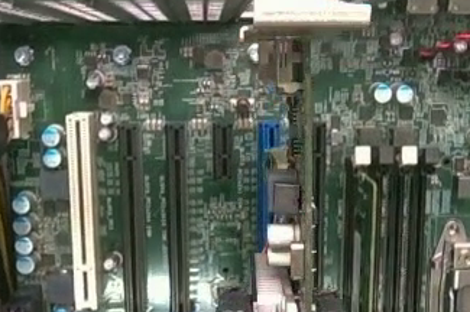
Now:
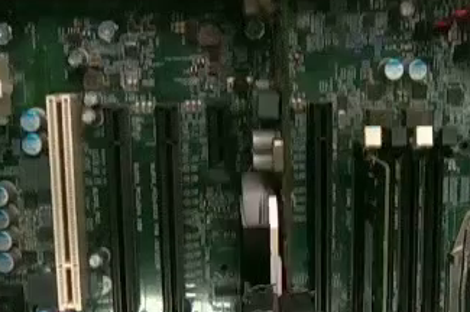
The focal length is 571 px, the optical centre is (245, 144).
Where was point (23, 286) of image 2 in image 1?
[42, 286]
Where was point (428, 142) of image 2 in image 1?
[413, 161]
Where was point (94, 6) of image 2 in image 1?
[109, 32]
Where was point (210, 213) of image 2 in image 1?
[213, 220]
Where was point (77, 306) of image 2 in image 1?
[92, 305]
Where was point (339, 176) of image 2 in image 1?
[331, 189]
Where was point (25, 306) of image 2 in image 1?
[43, 304]
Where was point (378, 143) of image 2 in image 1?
[367, 162]
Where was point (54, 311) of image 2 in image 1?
[70, 309]
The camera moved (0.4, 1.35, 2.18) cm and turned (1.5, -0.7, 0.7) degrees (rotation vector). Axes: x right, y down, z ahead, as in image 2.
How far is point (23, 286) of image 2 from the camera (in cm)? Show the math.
Match in image 1: (42, 286)
Lens distortion: small
Corrected for the turn = (42, 286) rotated by (-1.5, 0.7, -0.7) degrees = (50, 304)
Shift in x = 50 − 23 = 27 px
Pixels from centre = 50 − 245 = -195 px
Depth = (focal length × move right − pixels from centre × move ahead) / shift = (571 × 0.4 − (-195) × 2.18) / 27 = (228.4 − (-425.1)) / 27 = 653.5 / 27 = 24.2 cm
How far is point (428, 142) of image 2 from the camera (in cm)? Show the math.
Match in image 1: (413, 161)
Lens distortion: small
Corrected for the turn = (413, 161) rotated by (-1.5, 0.7, -0.7) degrees = (421, 174)
Shift in y = 174 − 142 = 32 px
Pixels from centre = 174 − 144 = 30 px
Depth = (focal length × move down − pixels from centre × move ahead) / shift = (571 × 1.35 − 30 × 2.18) / 32 = (770.85 − 65.4) / 32 = 705.45 / 32 = 22.0 cm
